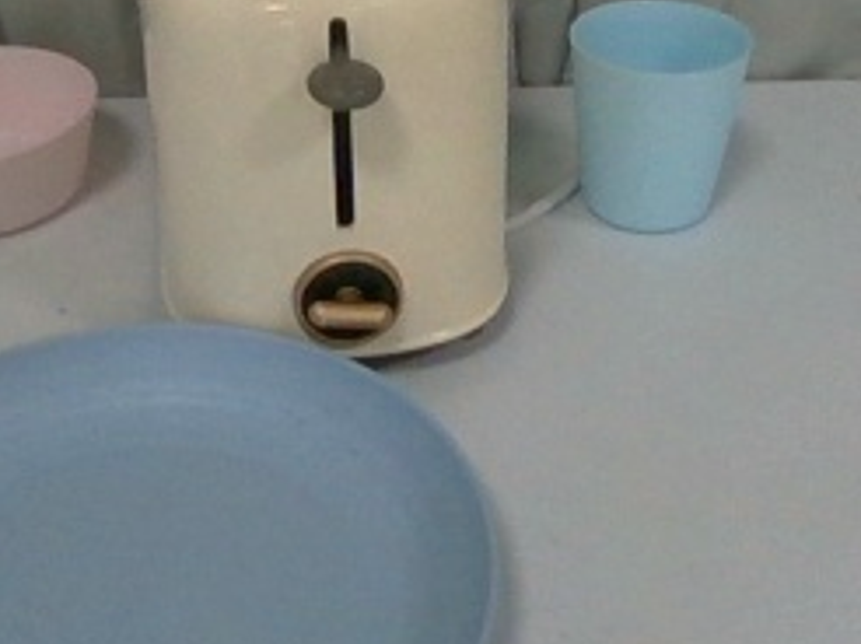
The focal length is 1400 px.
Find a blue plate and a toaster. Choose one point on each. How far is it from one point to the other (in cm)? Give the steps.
Blue plate: pixel (215, 565), depth: about 44.1 cm
Toaster: pixel (323, 57), depth: about 46.2 cm
Gap in the image plane: about 16.6 cm
Depth gap = 46.2 - 44.1 = 2.1 cm
Straight-line distance = sqrt(gap in the image plane^2 + depth gap^2) = sqrt(16.6^2 + 2.1^2) = 16.7 cm
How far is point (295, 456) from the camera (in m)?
0.480
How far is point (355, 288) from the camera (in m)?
0.501
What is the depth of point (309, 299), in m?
0.500
